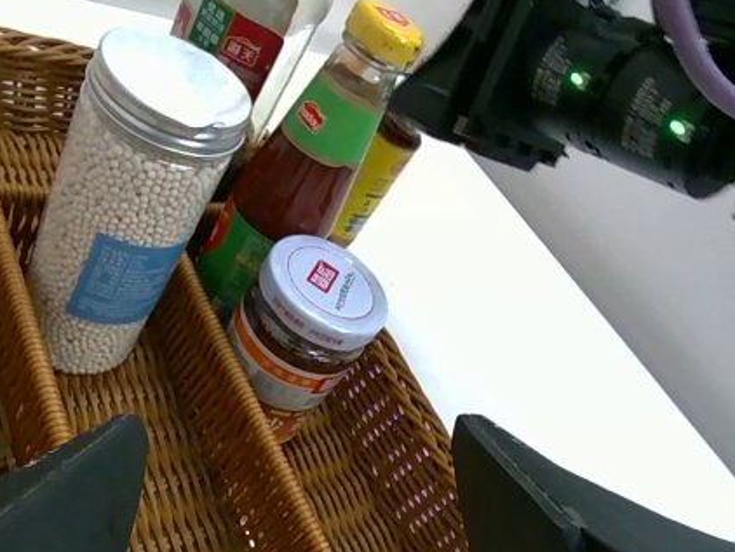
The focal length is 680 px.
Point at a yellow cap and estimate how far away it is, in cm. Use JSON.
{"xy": [378, 26], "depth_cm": 27.1}
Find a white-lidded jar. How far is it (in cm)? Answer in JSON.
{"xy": [162, 114], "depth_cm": 22.6}
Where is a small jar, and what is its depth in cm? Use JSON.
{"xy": [314, 310], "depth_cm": 29.0}
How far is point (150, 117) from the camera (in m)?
0.23
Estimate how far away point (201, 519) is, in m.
0.31
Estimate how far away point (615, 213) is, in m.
0.74
